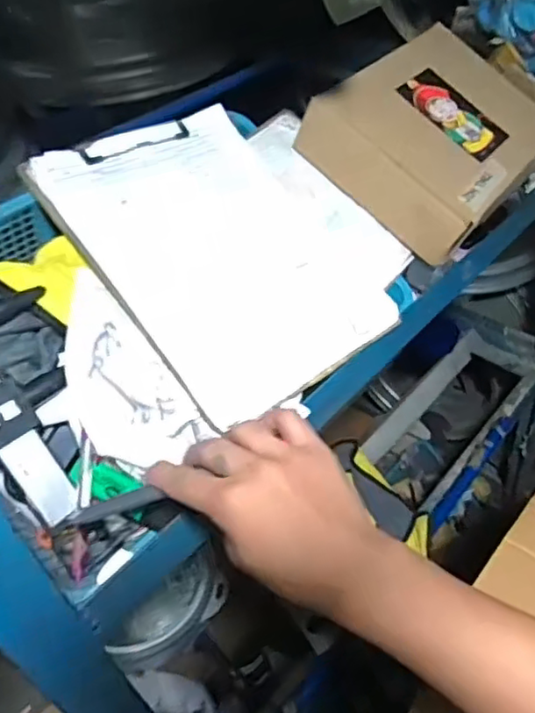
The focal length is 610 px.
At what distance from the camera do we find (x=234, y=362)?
528 millimetres

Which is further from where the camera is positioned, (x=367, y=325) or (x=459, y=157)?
(x=459, y=157)

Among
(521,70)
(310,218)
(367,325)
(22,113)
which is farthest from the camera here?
(22,113)

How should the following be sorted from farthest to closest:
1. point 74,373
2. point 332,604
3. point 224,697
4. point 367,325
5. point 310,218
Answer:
point 224,697, point 310,218, point 367,325, point 74,373, point 332,604

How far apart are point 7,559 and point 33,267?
24.7 centimetres

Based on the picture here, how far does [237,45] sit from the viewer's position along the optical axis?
1226 millimetres

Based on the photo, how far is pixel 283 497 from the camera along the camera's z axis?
0.370 metres

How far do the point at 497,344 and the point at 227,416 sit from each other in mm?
1045

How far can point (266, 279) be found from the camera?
57.8 centimetres

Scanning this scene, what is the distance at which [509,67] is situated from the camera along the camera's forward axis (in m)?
0.760

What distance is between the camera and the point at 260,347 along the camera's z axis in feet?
1.786

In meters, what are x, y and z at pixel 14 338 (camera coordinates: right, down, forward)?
(-0.198, -0.015, 0.509)

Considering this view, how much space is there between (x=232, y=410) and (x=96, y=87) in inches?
37.60

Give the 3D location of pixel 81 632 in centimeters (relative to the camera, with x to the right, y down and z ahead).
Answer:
(-12.2, 18.3, 43.2)

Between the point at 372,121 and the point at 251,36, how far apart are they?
733mm

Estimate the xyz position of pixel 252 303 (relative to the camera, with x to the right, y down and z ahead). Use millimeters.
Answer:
(-13, -49, 562)

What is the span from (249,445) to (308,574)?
8.8 centimetres

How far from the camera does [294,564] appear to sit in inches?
14.36

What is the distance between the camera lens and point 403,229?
0.631m

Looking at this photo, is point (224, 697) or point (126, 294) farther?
point (224, 697)

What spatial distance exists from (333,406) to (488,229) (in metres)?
0.307

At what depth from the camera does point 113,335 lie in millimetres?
496

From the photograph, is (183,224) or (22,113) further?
(22,113)
